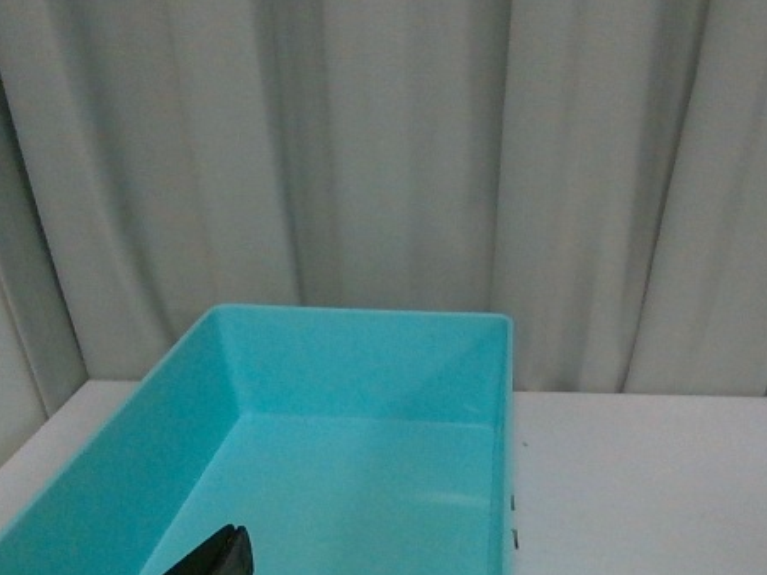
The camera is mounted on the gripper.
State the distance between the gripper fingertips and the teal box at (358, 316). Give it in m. 0.436
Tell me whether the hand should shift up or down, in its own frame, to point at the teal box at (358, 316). down
